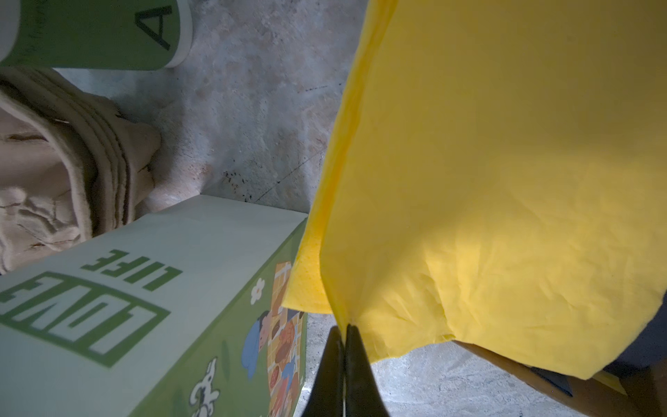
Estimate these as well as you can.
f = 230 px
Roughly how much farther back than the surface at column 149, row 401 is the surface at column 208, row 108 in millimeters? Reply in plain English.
Relative to the camera, the surface at column 208, row 108 is deeper than the surface at column 149, row 401 by 114 mm.
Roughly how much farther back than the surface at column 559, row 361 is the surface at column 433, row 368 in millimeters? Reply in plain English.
Relative to the camera, the surface at column 433, row 368 is deeper than the surface at column 559, row 361 by 76 mm.
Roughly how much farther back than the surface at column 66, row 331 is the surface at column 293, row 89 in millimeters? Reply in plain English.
Relative to the camera, the surface at column 293, row 89 is deeper than the surface at column 66, row 331 by 82 mm.
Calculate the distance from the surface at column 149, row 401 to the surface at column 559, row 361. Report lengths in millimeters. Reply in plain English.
The 3D distance between the surface at column 149, row 401 and the surface at column 559, row 361 comes to 227 mm.
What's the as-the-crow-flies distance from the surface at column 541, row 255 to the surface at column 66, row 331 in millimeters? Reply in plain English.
The distance separating the surface at column 541, row 255 and the surface at column 66, row 331 is roughly 242 mm.
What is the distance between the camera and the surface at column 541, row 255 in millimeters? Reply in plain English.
The camera sees the surface at column 541, row 255 at a depth of 153 mm.
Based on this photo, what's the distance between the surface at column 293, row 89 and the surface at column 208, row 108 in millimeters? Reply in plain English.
The surface at column 293, row 89 and the surface at column 208, row 108 sit about 75 mm from each other.
